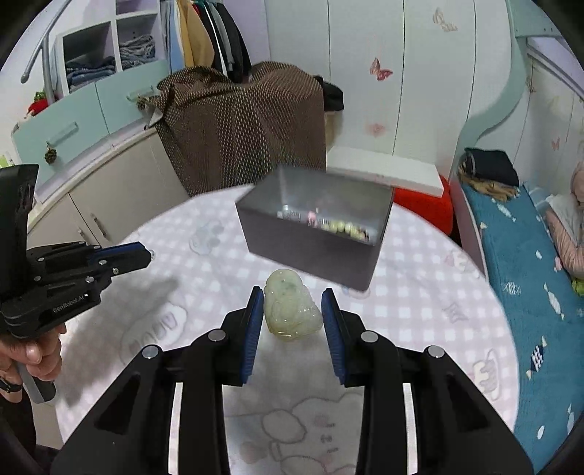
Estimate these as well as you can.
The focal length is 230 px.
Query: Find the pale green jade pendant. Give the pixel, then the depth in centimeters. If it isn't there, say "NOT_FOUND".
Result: (291, 310), 11.8 centimeters
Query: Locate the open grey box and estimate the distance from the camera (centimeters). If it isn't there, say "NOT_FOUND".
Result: (317, 252), 20.3 centimeters
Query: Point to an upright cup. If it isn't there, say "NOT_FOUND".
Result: NOT_FOUND
